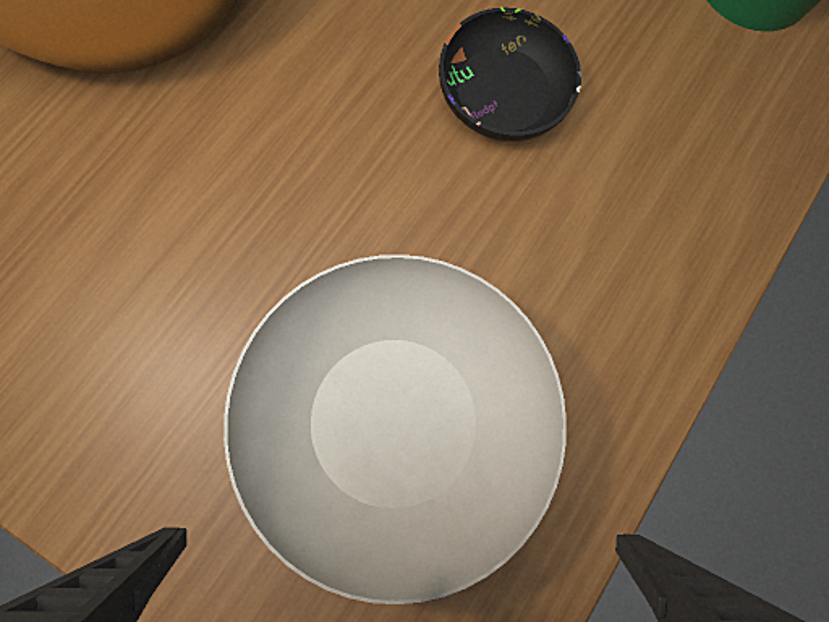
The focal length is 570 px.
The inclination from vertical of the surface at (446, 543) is 33°.
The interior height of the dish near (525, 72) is 0.7 inches.
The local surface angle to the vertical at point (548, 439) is 19°.
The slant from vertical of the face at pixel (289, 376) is 37°.
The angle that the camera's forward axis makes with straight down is 13°.
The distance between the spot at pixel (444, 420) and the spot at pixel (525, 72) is 7.8 inches.
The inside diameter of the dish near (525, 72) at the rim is 2.8 inches.
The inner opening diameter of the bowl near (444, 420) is 5.2 inches.
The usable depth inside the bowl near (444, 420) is 1.8 inches.
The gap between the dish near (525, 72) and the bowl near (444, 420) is 3.6 inches.
